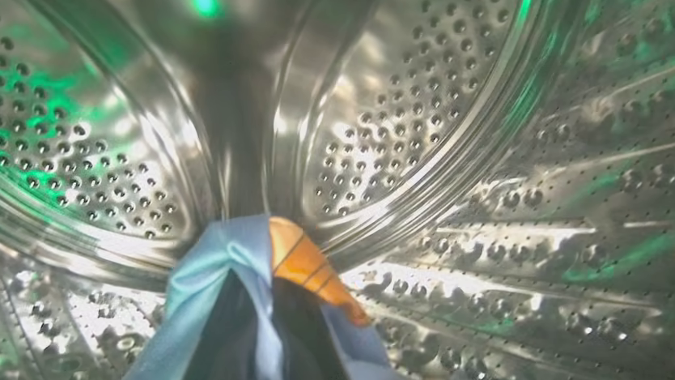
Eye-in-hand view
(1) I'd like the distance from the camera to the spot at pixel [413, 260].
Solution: 0.357 m.
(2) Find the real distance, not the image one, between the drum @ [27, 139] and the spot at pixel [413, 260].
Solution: 0.338 m.
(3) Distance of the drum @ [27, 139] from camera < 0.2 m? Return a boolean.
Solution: False
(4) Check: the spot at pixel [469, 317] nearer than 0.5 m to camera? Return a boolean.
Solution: True
